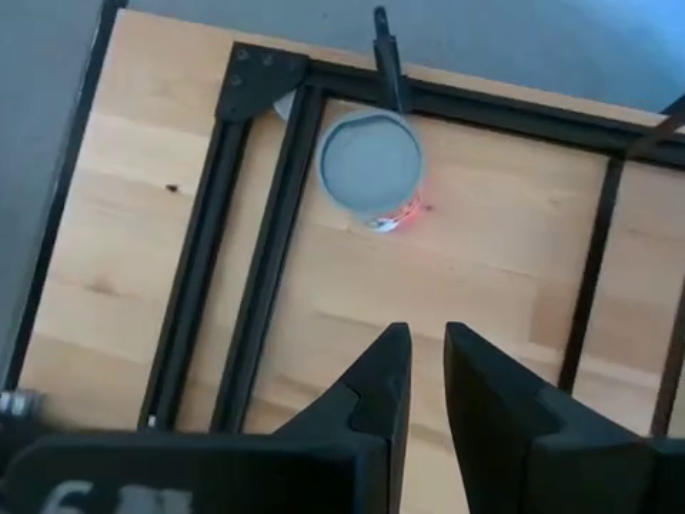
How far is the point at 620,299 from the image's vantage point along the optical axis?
31.2cm

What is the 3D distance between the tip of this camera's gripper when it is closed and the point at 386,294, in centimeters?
23.7

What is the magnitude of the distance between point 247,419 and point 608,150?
0.331m

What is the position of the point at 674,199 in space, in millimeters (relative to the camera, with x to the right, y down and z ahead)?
(235, -41, 307)

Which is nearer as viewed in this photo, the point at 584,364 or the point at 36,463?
the point at 36,463

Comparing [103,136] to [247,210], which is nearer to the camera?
[247,210]

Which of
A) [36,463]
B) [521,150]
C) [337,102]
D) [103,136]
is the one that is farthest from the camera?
[103,136]

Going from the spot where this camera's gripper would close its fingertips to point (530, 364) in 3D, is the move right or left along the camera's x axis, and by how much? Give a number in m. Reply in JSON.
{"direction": "right", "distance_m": 0.116}

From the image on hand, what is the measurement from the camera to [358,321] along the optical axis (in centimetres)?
34.7

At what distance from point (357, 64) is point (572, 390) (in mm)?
288

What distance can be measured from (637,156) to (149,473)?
36.4 centimetres

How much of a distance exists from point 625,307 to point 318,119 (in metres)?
0.262

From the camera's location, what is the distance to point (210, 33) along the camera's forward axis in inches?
14.73

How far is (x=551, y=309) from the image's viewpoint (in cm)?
32.1

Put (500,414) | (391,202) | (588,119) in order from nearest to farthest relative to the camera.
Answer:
(500,414)
(391,202)
(588,119)

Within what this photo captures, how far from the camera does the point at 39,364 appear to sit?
392mm

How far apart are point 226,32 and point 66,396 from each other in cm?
31.6

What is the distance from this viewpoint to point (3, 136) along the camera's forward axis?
126.4cm

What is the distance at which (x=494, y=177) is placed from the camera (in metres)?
0.332

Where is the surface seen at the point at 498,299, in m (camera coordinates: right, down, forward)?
(0.114, 0.031, 0.328)

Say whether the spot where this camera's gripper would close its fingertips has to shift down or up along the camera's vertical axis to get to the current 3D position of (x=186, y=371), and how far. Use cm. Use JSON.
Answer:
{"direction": "down", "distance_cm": 6.7}

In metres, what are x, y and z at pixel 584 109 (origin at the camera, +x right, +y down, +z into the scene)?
(0.172, -0.105, 0.315)

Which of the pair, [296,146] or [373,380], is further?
[296,146]

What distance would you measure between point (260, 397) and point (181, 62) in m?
0.271

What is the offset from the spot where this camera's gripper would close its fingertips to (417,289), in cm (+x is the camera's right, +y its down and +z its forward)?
(3.7, 0.4, 23.2)

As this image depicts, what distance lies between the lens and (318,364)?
352mm

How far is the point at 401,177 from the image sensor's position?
27.1 cm
